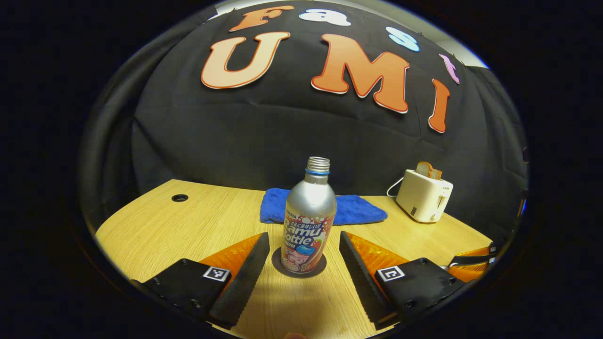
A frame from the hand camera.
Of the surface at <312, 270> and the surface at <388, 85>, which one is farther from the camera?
The surface at <388, 85>

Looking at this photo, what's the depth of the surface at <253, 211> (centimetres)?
31.8 cm

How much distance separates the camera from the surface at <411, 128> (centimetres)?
45.8 cm

